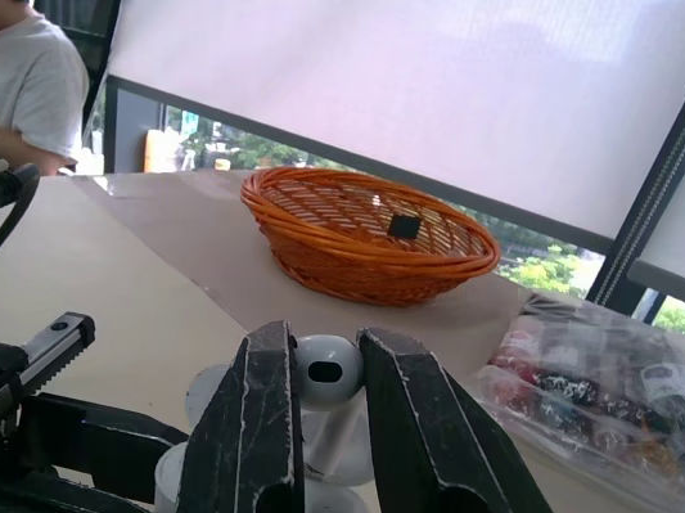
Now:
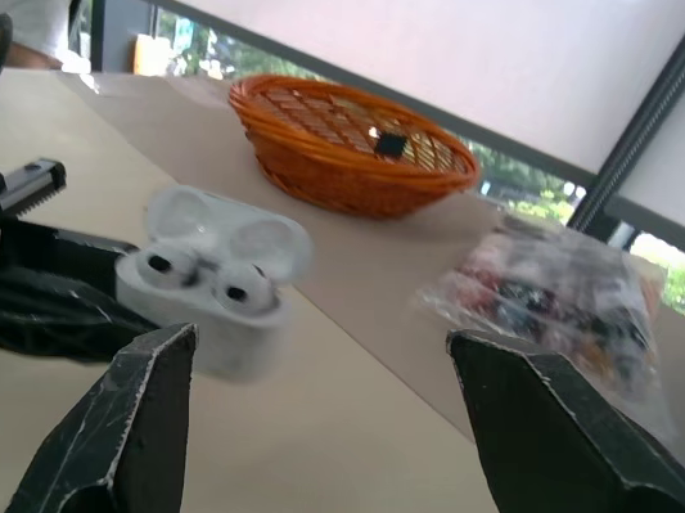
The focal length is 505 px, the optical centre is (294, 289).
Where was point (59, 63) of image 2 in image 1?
[74, 161]
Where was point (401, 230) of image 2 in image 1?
[425, 317]
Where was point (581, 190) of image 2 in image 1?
[598, 255]
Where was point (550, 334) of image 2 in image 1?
[603, 432]
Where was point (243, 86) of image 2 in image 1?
[254, 182]
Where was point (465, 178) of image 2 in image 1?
[486, 260]
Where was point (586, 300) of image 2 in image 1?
[636, 389]
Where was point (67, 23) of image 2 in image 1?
[81, 125]
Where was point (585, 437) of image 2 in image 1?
on the gripper
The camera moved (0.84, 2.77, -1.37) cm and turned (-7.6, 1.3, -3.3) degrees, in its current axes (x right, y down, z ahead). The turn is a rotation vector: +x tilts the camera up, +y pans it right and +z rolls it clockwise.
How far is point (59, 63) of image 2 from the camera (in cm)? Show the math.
Match in image 1: (74, 161)
Lens distortion: small
With the camera's turn undone = (74, 161) rotated by (7.6, -1.3, 3.3) degrees = (60, 71)
Disparity in y = 71 - 63 = 8 px, too small to triangulate
Estimated depth: about 115.3 cm
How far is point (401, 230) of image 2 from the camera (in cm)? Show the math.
Match in image 1: (425, 317)
Lens distortion: small
With the camera's turn undone = (425, 317) rotated by (7.6, -1.3, 3.3) degrees = (413, 257)
Disparity in y = 257 - 230 = 27 px
Pixels from centre = 257 - 289 = -32 px
Depth = (focal length * move down - pixels from centre * move ahead) / disparity = (505 * 2.77 - (-32) * (-1.37)) / 27 = (1398.85 - 43.84) / 27 = 1355.01 / 27 = 50.2 cm
